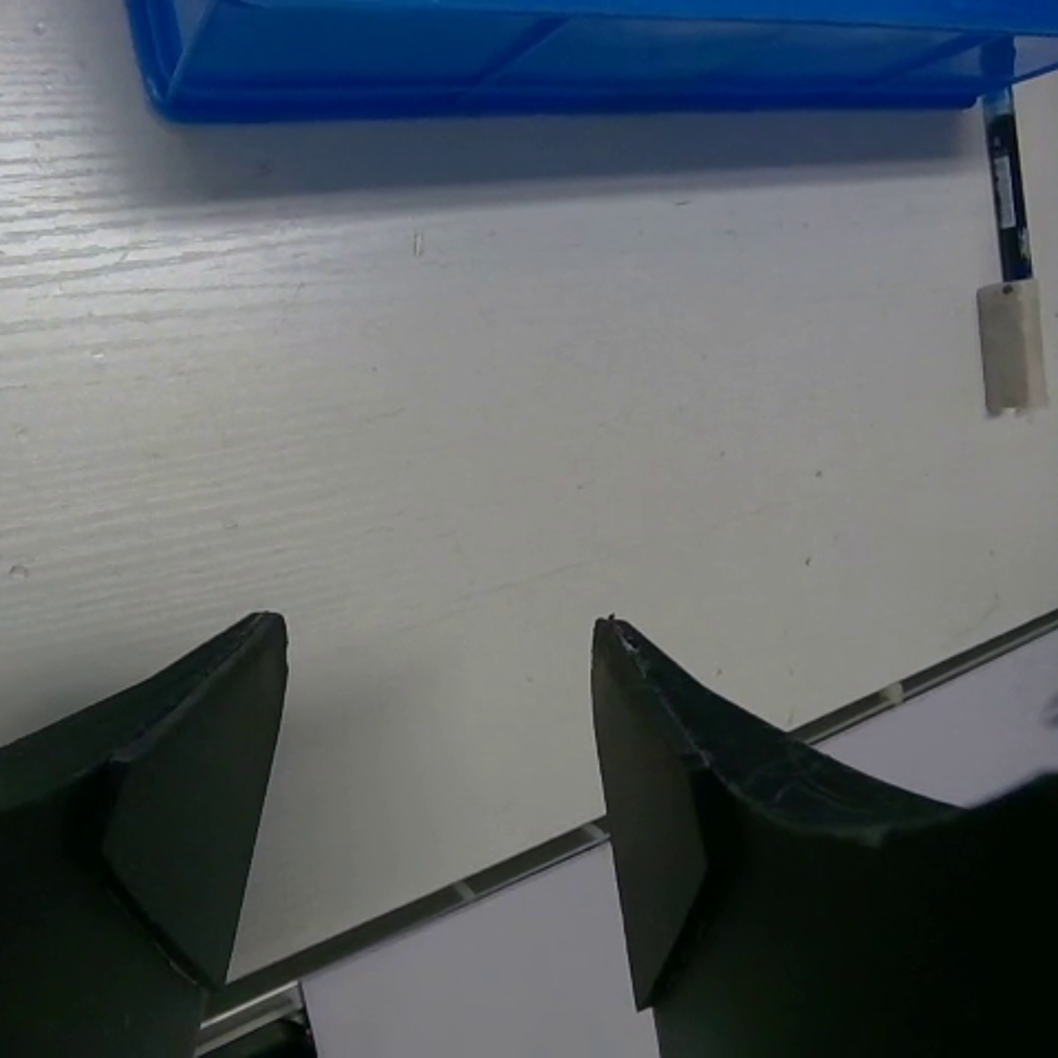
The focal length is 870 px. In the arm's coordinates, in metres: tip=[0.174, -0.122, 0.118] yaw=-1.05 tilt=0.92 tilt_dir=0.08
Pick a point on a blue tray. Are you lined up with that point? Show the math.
Blue tray: pixel (221, 60)
Where the gripper would land if lowered straight down: (261, 567)
Error right in the image: about -0.017 m
Error up in the image: about 0.121 m
Image right, in the arm's axes = (cos(yaw), sin(yaw)) = (cos(-1.05), sin(-1.05)) = (0.498, -0.867)
Image up, in the arm's axes = (-sin(yaw), cos(yaw)) = (0.867, 0.498)
Move = error right * image right + error up * image up = -0.017 * (0.498, -0.867) + 0.121 * (0.867, 0.498) = (0.096, 0.075) m
Goal = tip + move = (0.174, -0.122) + (0.096, 0.075) = (0.270, -0.047) m
Length of the move = sqrt(0.096^2 + 0.075^2) = 0.122 m
Lined up (within 0.02 m)? 0.122 >= 0.02, so no
